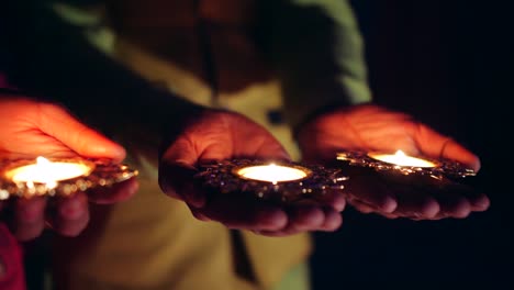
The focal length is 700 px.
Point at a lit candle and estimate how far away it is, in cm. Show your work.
Pixel: (47, 171)
Opposite edges: (6, 175), (92, 168)
Apparent size = √((92 − 6)² + (175 − 168)²) = 86 px
True size ≈ 4.3 cm
Depth = focal length × true size ÷ apparent size = 700 × 4.3 ÷ 86 = 35.0 cm
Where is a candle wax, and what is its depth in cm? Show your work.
Pixel: (271, 173)
Opposite edges: (237, 171), (306, 174)
Apparent size = √((306 − 237)² + (174 − 171)²) = 69 px
True size ≈ 3.6 cm
Depth = focal length × true size ÷ apparent size = 700 × 3.6 ÷ 69 = 36.5 cm
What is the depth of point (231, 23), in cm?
46.6
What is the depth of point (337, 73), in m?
0.475
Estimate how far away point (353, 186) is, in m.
0.362
